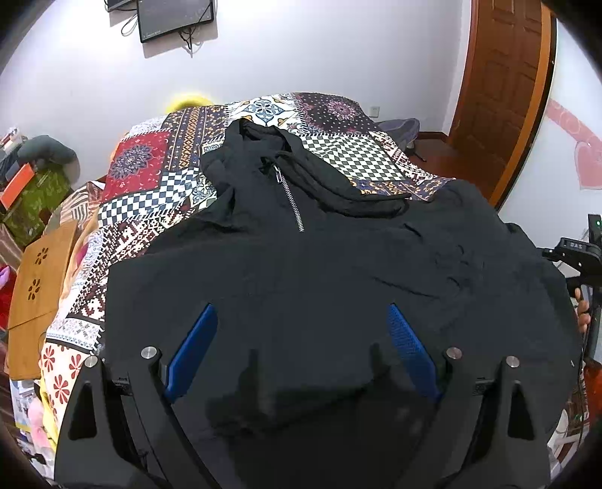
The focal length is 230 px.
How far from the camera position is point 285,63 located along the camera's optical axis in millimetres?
1057

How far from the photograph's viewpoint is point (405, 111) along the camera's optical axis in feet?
5.000

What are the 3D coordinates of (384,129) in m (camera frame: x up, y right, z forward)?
(0.752, 0.546, 1.328)

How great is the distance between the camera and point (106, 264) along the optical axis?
0.294m

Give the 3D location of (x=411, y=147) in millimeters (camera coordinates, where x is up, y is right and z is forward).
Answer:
(673, 768, 1398)

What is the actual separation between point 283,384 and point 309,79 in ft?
4.993

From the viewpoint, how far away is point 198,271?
237 mm

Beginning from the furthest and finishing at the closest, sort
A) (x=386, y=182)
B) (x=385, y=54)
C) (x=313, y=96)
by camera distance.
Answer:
(x=385, y=54) → (x=313, y=96) → (x=386, y=182)

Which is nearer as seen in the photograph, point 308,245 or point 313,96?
point 308,245

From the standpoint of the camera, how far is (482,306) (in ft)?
0.605

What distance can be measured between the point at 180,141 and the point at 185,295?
0.439m

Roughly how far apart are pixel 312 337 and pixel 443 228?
23.4 centimetres

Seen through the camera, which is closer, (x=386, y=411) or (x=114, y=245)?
(x=386, y=411)

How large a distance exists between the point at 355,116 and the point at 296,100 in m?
0.185

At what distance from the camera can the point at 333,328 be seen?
206 millimetres

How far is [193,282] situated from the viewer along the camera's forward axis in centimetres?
22.9

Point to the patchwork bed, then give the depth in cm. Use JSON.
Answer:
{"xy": [151, 196], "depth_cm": 38.0}

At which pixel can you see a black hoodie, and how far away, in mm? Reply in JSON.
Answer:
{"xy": [320, 271], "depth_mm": 252}

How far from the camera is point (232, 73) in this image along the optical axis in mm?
1018
